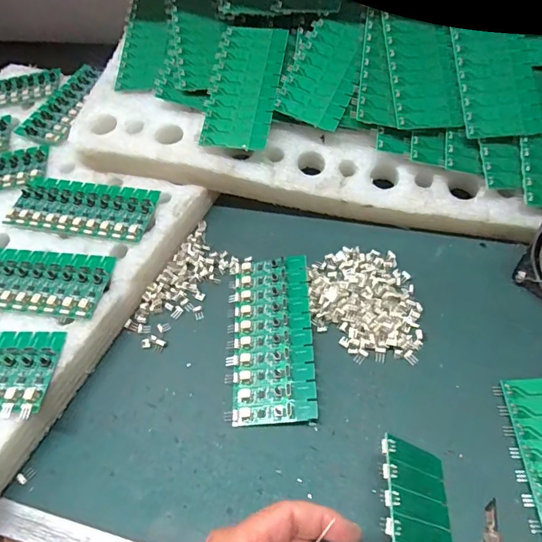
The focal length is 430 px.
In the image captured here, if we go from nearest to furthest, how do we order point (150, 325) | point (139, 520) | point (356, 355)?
point (139, 520), point (356, 355), point (150, 325)

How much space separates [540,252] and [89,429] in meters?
0.362

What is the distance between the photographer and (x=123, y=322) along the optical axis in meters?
0.369

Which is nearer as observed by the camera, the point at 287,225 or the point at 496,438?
the point at 496,438

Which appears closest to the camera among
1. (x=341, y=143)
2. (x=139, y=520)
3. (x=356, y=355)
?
(x=139, y=520)

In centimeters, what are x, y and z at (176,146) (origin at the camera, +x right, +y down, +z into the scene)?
(-9.1, -11.9, 41.5)

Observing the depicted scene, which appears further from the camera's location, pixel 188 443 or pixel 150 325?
pixel 150 325

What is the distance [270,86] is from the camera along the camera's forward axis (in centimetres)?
41.0

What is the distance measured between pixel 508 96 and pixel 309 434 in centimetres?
33.1

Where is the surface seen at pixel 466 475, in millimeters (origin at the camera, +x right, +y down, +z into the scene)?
(128, 134, 282)

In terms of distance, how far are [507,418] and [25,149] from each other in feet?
1.713

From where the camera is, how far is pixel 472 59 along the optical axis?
38.6 centimetres

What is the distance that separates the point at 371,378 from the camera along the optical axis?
0.327m

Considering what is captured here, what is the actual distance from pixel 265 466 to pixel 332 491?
0.155 feet

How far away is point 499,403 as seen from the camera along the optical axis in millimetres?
306

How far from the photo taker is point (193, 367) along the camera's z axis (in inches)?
13.66

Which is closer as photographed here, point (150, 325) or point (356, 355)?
point (356, 355)

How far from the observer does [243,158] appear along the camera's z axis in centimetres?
40.6

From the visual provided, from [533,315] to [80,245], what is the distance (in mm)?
389

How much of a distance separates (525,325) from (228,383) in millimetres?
239

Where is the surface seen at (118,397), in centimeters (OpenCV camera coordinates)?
(-11.9, 9.9, 33.7)

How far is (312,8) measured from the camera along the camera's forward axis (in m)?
0.428

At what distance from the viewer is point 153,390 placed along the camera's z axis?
339 millimetres
